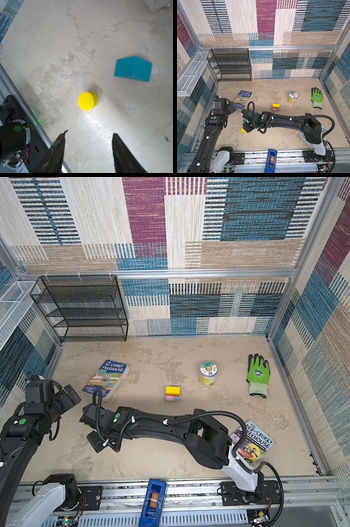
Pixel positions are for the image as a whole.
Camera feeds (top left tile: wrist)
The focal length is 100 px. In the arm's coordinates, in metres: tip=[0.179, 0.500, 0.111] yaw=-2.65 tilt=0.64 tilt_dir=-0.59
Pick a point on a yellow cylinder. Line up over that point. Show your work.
Yellow cylinder: at (87, 101)
Spot straight below the gripper: (104, 118)
Error right in the picture ≈ -0.021 m
Error up in the picture ≈ 0.032 m
Picture right, in the arm's axes = (cos(yaw), sin(yaw)) = (cos(-2.65), sin(-2.65)) = (-0.882, -0.472)
Picture up, in the arm's axes = (-sin(yaw), cos(yaw)) = (0.472, -0.882)
Move = error right × picture right + error up × picture up = -0.021 × (-0.882, -0.472) + 0.032 × (0.472, -0.882) = (0.034, -0.018) m
Goal = tip + move = (0.179, 0.500) + (0.034, -0.018) = (0.213, 0.482) m
Length of the move = √(0.034² + (-0.018)²) = 0.038 m
Lined up already (within 0.02 m)? 0.038 ≥ 0.02, so no
